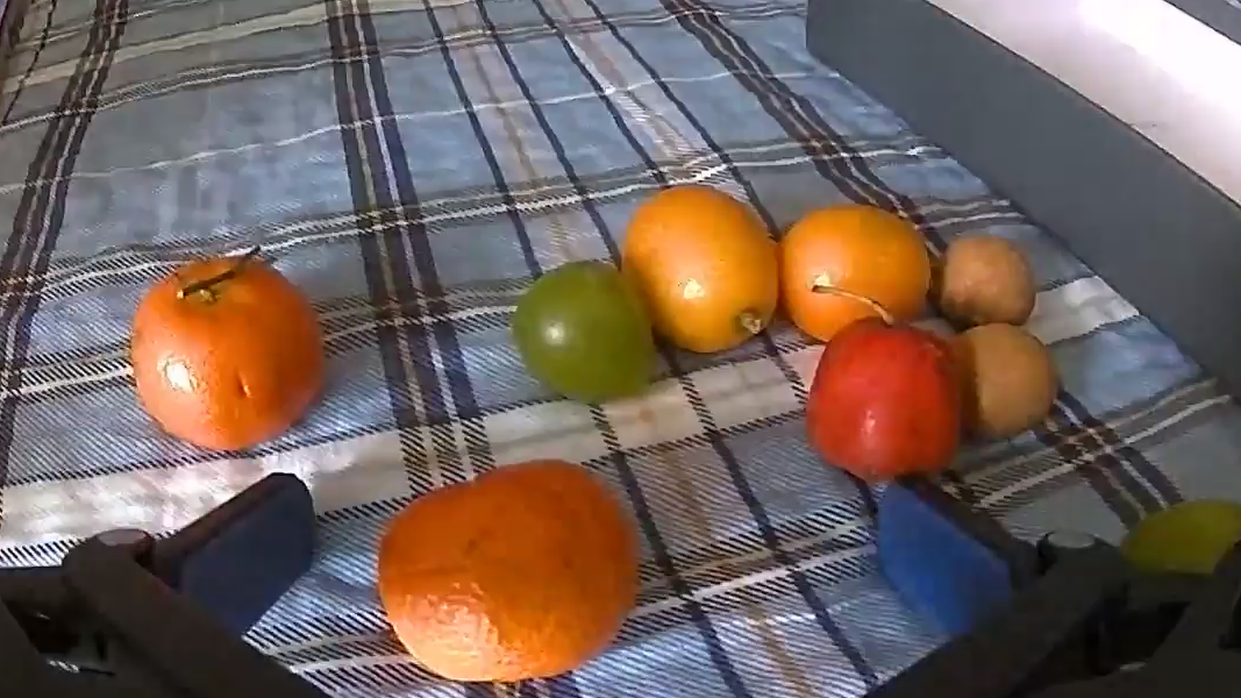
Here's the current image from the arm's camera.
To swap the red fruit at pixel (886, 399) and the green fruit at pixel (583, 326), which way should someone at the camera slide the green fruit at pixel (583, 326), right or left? right
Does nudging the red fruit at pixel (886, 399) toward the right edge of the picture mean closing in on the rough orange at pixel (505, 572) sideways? no
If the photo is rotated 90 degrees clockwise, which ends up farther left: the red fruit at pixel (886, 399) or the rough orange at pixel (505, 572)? the rough orange
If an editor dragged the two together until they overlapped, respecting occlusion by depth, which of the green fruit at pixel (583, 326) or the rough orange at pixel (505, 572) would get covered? the green fruit
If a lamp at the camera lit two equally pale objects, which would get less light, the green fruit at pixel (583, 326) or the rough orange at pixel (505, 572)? the green fruit
